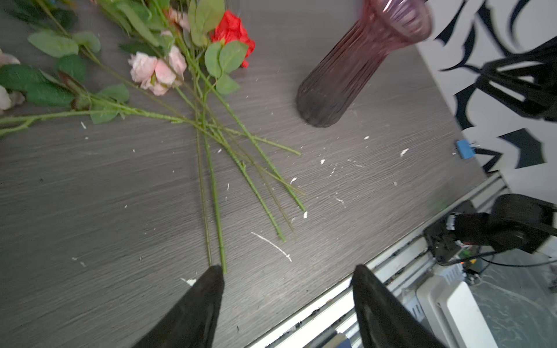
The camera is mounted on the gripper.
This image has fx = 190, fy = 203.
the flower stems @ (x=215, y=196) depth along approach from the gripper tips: 18.2 centimetres
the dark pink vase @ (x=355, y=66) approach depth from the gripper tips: 25.3 centimetres
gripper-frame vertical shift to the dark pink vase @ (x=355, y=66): up 8.3 centimetres
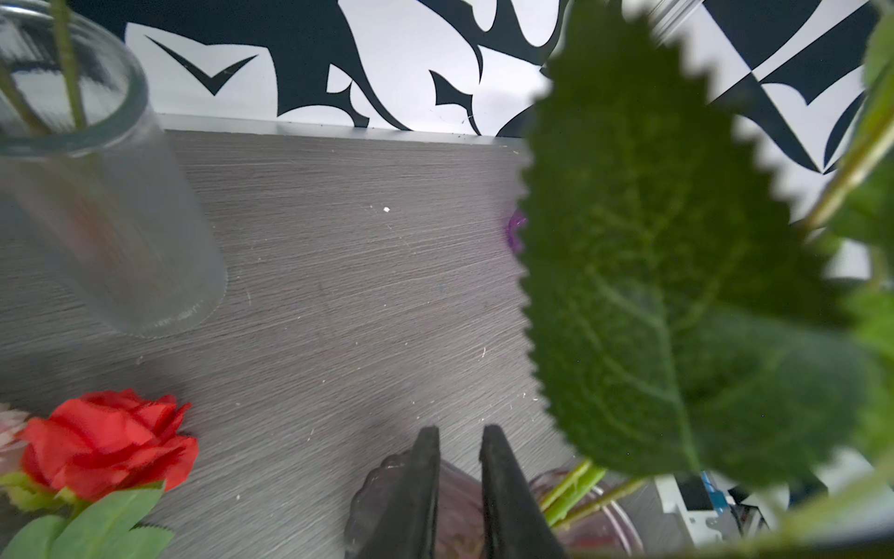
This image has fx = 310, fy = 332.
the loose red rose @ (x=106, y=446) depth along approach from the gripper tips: 5.8 centimetres
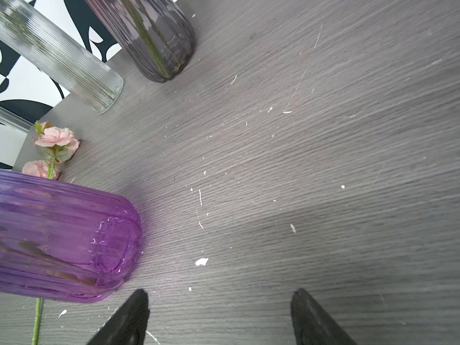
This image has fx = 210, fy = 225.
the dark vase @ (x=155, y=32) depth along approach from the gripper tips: 24.8 centimetres
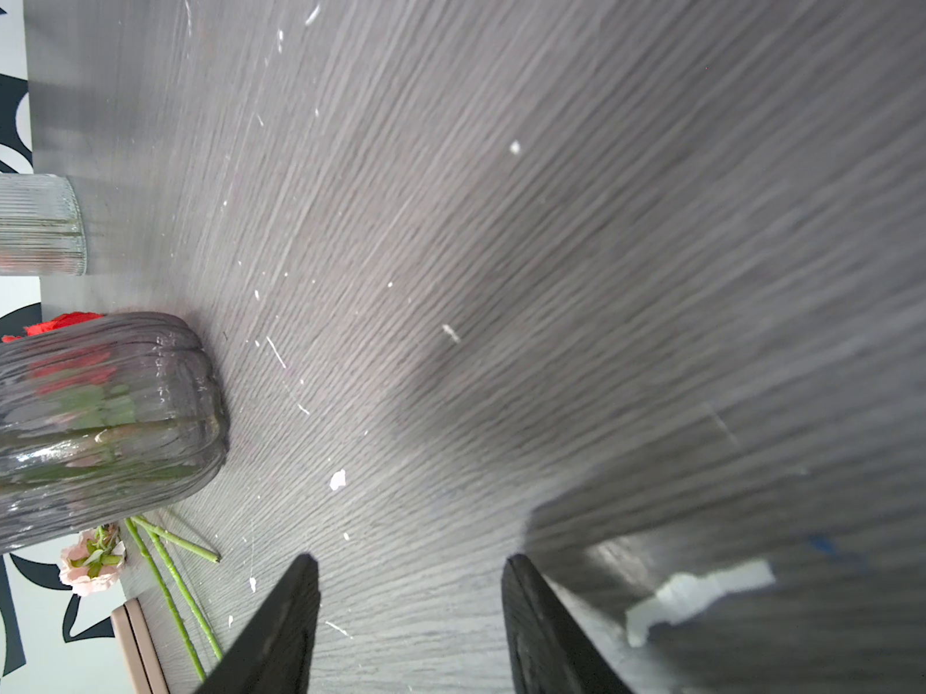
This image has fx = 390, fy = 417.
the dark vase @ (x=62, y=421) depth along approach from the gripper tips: 7.7 centimetres
